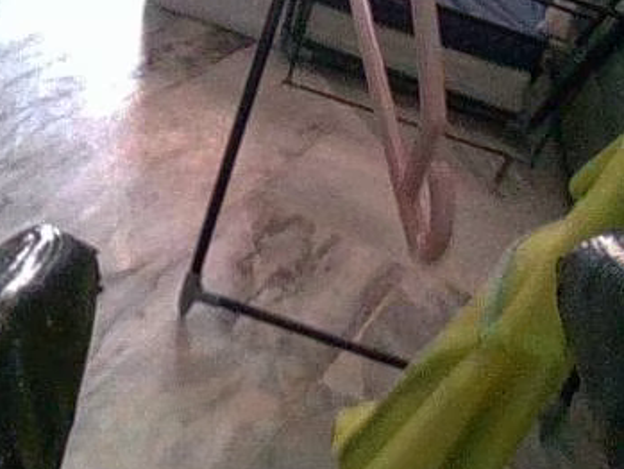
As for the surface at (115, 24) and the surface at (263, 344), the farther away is the surface at (115, 24).
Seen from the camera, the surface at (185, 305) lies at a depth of 39.6 inches.
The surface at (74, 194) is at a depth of 43.9 inches.
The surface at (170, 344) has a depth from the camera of 38.3 inches.
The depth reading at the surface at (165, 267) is 41.9 inches.
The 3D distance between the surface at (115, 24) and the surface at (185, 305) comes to 30.0 inches.
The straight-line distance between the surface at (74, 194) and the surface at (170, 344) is 12.3 inches.
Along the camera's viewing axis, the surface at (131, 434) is 34.2 inches out.
